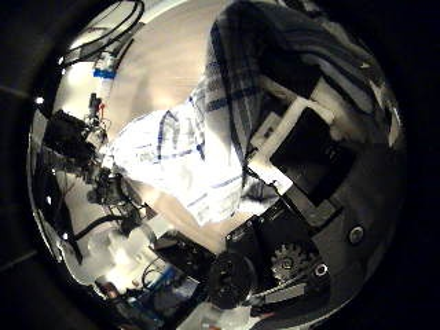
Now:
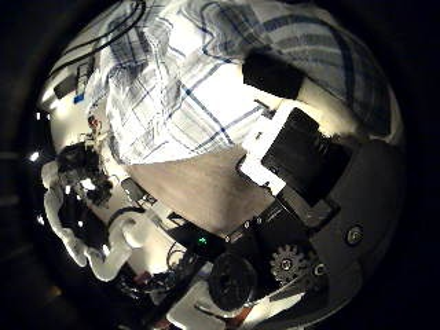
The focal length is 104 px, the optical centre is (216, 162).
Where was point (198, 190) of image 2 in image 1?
[244, 219]
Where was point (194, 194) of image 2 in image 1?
[235, 222]
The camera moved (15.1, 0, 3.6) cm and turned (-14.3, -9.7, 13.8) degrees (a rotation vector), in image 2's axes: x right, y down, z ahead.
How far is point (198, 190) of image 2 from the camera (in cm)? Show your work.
Match in image 1: (244, 219)
Lens distortion: too large to triangulate
Estimated depth: about 17.9 cm
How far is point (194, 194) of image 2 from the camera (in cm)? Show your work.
Match in image 1: (235, 222)
Lens distortion: too large to triangulate
Estimated depth: about 19.4 cm
